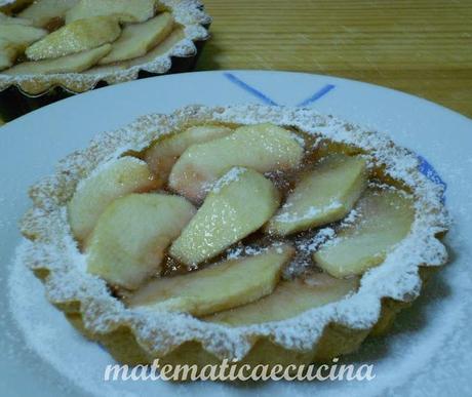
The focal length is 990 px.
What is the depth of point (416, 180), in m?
0.313
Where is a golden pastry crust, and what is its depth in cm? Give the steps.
Location: (222, 339)
Endpoints: (25, 262), (443, 249)
Size in the image = sqrt((443 - 25)^2 + (262 - 249)^2) = 418 px
Actual size: about 11.5 cm
Distance from the camera = focal length * actual size / size in the image = 990 * 11.5 / 418 = 27.2 cm
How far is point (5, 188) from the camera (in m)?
0.343
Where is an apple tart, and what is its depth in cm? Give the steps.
Location: (234, 237)
Endpoints: (28, 243), (446, 228)
Size in the image = sqrt((446 - 28)^2 + (243 - 228)^2) = 418 px
Actual size: about 12.2 cm
Distance from the camera = focal length * actual size / size in the image = 990 * 12.2 / 418 = 28.9 cm
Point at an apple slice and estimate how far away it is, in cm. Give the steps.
Location: (217, 284)
Endpoints: (132, 307), (290, 257)
Size in the image = sqrt((290 - 132)^2 + (307 - 257)^2) = 166 px
Actual size: about 4.5 cm
Distance from the camera = focal length * actual size / size in the image = 990 * 4.5 / 166 = 26.8 cm
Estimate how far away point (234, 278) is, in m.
0.268
